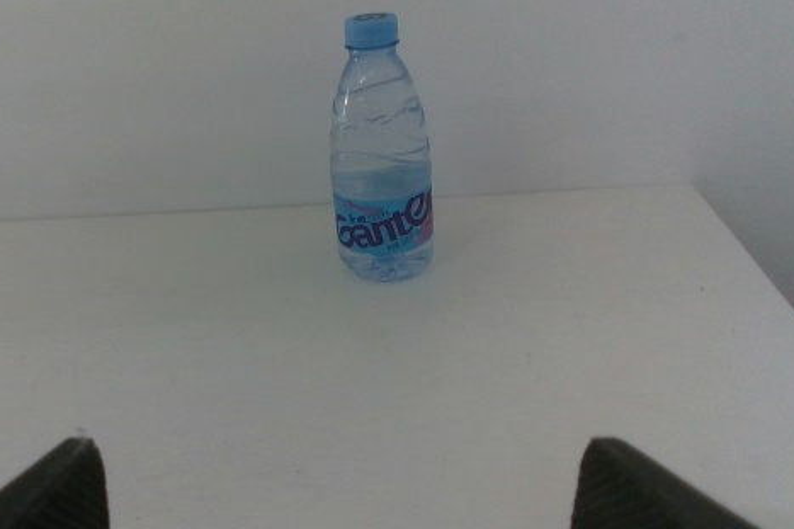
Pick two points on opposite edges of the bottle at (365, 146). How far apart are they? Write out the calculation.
Real size ~ 5.9 cm
Edges: (331, 148), (426, 145)
Apparent size = sqrt((426 - 331)**2 + (148 - 145)**2) = 95 px
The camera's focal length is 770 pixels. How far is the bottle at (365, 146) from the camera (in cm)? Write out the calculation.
Depth = focal length * real size / apparent size = 770 * 5.9 / 95 = 47.8 cm
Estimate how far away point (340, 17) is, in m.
0.57
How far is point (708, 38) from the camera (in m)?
0.55
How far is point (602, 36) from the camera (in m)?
0.56
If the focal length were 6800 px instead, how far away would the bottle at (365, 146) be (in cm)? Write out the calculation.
Depth = focal length * real size / apparent size = 6800 * 5.9 / 95 = 422.3 cm
